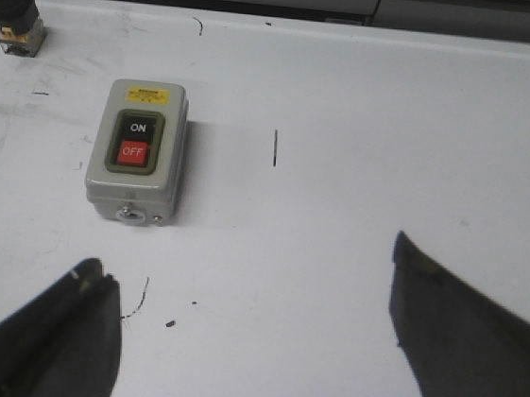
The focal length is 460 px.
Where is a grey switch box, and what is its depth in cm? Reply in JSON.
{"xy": [133, 174], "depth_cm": 30.8}
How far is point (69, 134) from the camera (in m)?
0.384
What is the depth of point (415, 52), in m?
0.468
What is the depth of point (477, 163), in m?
0.396
